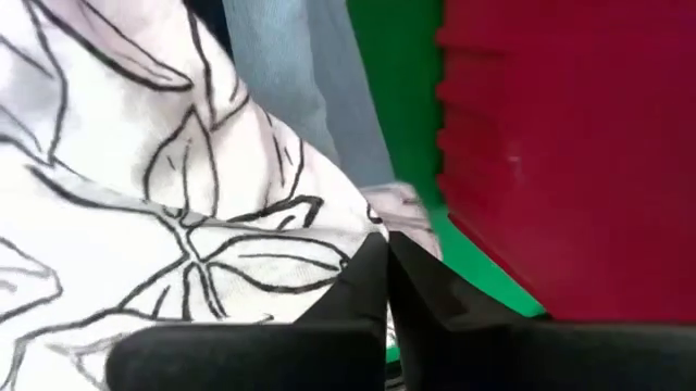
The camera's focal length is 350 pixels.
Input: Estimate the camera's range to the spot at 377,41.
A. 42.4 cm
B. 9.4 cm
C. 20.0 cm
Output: C.
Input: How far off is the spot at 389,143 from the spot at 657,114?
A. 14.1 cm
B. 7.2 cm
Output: A.
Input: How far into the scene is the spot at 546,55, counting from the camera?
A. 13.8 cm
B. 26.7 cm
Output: A.
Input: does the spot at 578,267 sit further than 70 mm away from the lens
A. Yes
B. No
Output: A.
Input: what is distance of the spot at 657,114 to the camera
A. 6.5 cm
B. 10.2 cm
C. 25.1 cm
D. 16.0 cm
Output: B.
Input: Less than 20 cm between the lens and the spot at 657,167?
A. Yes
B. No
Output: A.
